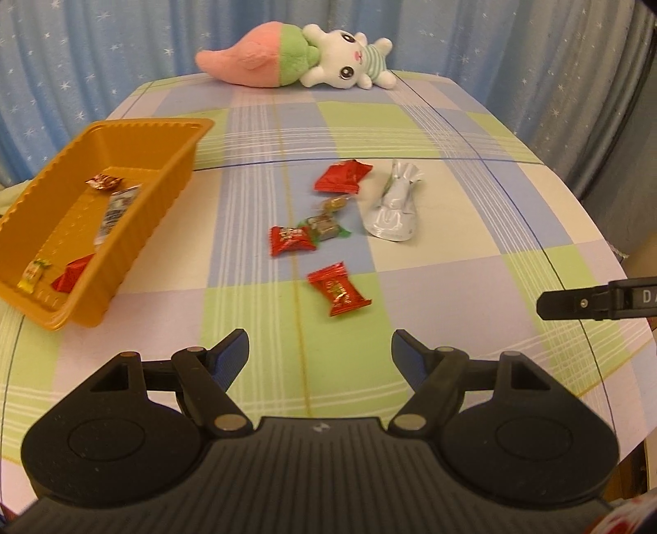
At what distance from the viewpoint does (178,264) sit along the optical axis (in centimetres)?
26.3

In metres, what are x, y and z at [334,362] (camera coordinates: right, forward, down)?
(0.010, 0.217, 0.075)

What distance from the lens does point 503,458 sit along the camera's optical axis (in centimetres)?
4.2

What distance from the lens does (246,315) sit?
0.237 meters

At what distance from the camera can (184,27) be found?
0.538m

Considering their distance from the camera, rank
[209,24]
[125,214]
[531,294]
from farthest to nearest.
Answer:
[209,24] → [531,294] → [125,214]

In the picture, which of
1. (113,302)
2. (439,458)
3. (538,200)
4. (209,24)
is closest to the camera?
(439,458)

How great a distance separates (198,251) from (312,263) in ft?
0.355

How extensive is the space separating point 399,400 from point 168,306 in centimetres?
20.0

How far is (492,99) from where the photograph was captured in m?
0.810

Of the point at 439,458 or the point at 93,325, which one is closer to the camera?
the point at 439,458

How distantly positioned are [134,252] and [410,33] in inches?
31.42

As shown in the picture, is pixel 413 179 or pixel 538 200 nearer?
pixel 413 179

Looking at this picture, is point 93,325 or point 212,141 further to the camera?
point 212,141

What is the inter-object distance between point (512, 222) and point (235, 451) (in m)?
0.383

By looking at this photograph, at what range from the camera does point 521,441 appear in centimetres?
4.5

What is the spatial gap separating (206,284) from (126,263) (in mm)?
83

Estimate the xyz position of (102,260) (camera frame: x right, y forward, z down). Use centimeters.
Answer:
(-15.9, 18.3, 0.0)

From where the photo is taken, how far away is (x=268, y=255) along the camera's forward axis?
0.901 feet

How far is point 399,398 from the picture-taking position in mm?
200

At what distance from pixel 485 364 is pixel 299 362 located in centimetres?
15.4

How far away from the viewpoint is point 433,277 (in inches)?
10.59

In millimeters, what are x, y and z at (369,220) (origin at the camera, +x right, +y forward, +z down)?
(49, 301, -40)
